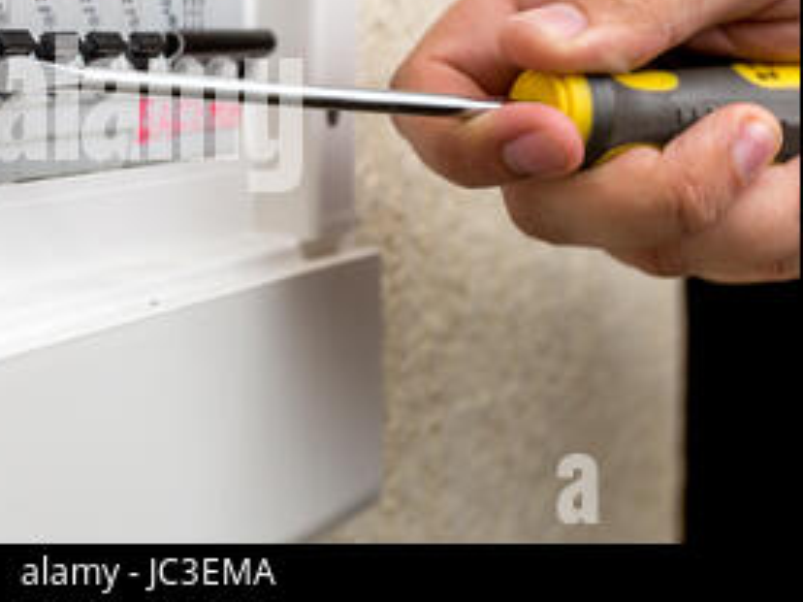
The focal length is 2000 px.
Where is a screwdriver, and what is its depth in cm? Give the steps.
Location: (574, 97)
Edges: (56, 85), (795, 109)
Apparent size = √((795 - 56)² + (109 - 85)²) = 739 px
True size ≈ 16.1 cm
Depth = focal length · true size / apparent size = 2000 · 16.1 / 739 = 43.6 cm
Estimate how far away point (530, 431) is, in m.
0.577
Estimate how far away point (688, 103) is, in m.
0.437
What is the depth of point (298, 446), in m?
0.456
